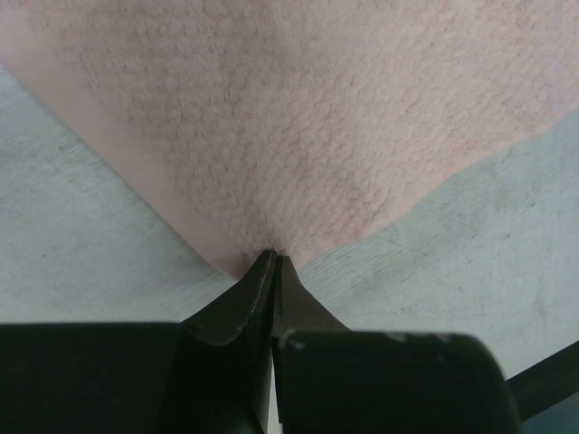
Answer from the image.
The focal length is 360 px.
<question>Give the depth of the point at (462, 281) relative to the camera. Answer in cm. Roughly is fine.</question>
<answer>Approximately 20 cm.</answer>
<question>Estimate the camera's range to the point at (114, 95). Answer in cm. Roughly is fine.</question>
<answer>Approximately 10 cm.</answer>
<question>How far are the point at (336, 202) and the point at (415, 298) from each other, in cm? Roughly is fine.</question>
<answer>Approximately 9 cm.</answer>
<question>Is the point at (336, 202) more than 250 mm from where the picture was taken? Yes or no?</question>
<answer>No.</answer>
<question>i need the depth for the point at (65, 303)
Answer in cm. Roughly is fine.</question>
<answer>Approximately 13 cm.</answer>
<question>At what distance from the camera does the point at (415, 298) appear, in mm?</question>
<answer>Approximately 201 mm.</answer>
